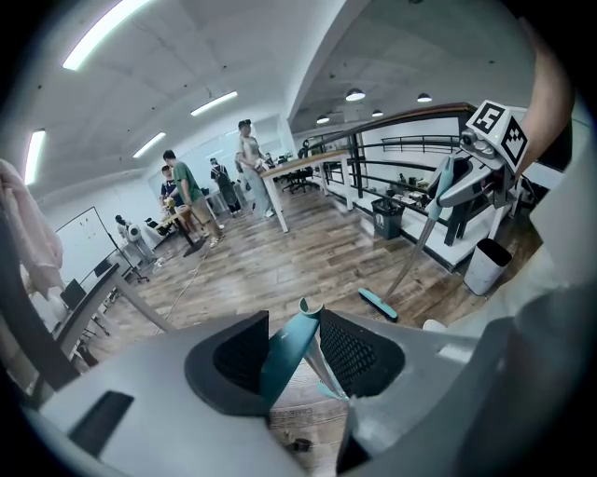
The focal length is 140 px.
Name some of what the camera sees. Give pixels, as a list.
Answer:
- teal dustpan handle (287, 352)

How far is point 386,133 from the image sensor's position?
18.183ft

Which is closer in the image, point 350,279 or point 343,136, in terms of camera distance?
point 350,279

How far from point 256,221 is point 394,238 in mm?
2107

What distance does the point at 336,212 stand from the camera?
1.851 meters

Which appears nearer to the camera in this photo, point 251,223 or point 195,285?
point 195,285

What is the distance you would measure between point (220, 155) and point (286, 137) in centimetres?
217.9

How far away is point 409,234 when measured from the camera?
100.5cm

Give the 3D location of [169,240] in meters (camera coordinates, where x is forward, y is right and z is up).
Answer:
(3.897, -4.349, -0.012)

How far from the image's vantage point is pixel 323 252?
49.31 inches

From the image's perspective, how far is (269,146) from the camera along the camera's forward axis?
13.773 feet

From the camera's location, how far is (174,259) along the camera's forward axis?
7.469ft

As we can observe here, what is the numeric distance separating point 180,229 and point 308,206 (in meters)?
2.333

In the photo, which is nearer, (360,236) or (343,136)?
(360,236)

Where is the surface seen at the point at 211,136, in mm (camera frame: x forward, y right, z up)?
(3424, -2642, 3258)

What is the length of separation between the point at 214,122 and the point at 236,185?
219.8 centimetres

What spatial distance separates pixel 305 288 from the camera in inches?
38.74

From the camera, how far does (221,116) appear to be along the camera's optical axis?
10.461 ft
